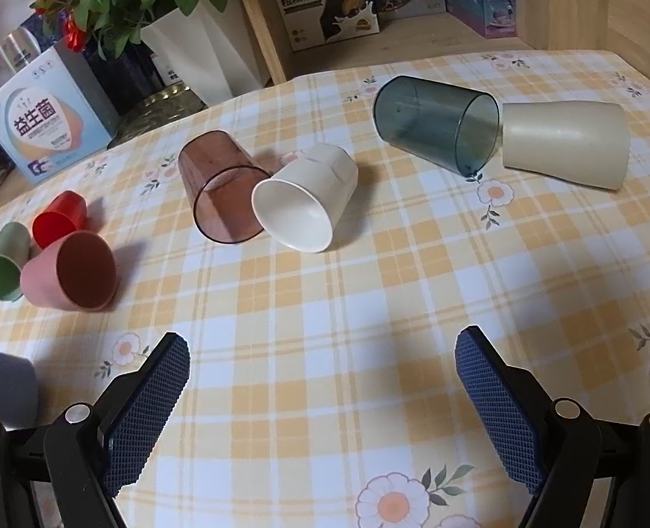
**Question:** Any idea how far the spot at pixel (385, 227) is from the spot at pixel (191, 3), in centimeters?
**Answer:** 32.4 centimetres

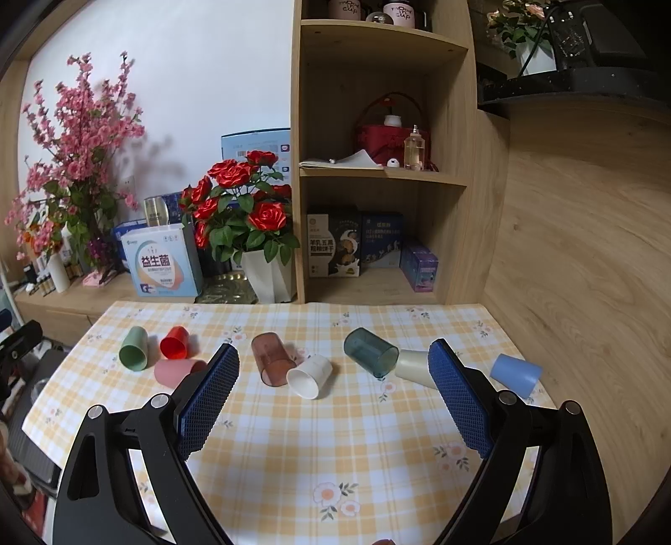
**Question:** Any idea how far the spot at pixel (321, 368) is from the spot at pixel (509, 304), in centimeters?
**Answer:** 50.9 centimetres

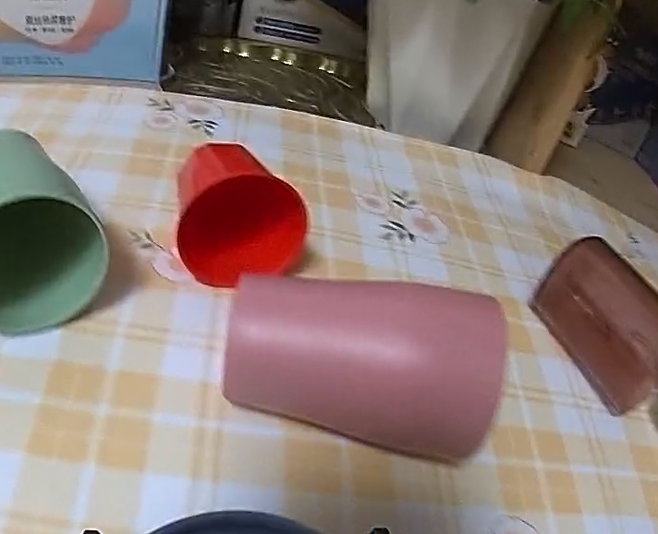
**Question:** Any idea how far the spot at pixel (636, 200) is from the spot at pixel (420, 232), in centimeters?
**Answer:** 47.5 centimetres

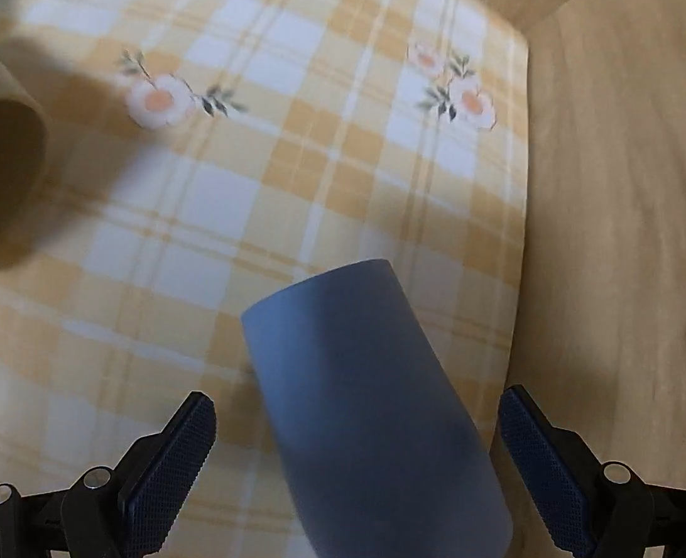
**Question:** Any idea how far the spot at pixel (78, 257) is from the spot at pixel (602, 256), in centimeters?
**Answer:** 23.9 centimetres

